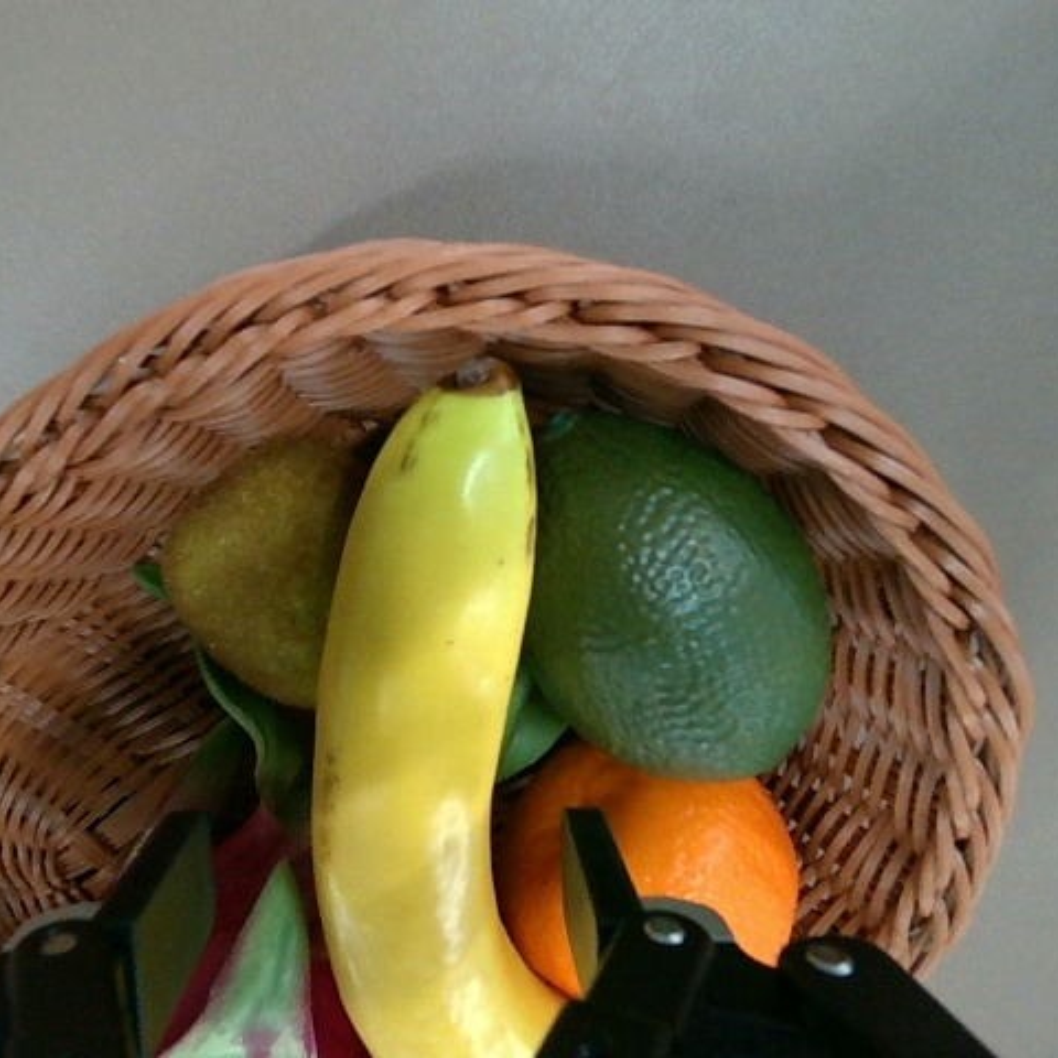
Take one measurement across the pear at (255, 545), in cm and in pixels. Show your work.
True size ≈ 5.0 cm
Edge pixels: (229, 668), (278, 444)
Size in pixels = √((278 − 229)² + (668 − 444)²) = 229 px
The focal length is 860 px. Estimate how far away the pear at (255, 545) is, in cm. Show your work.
Distance = focal length × true size / size in pixels = 860 × 5.0 / 229 = 18.8 cm
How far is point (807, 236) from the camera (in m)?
0.203
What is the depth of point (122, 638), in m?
0.242
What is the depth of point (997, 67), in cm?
18.9
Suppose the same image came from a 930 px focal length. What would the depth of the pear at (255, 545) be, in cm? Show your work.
Distance = focal length × true size / size in pixels = 930 × 5.0 / 229 = 20.3 cm
